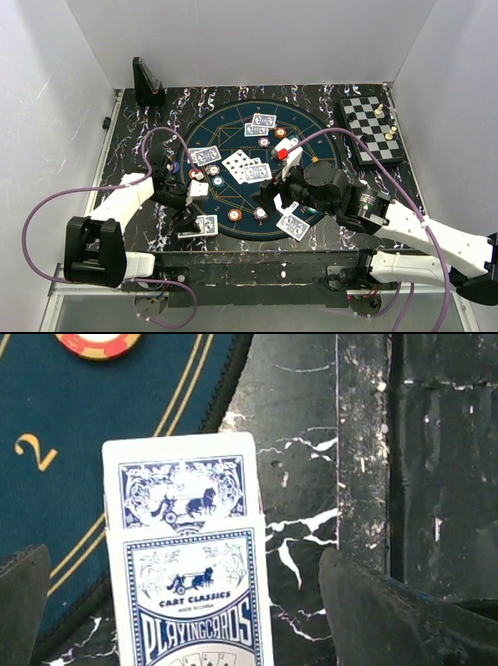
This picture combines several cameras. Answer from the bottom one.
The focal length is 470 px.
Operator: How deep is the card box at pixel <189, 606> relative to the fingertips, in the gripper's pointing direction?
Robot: 0.8 centimetres from the fingertips.
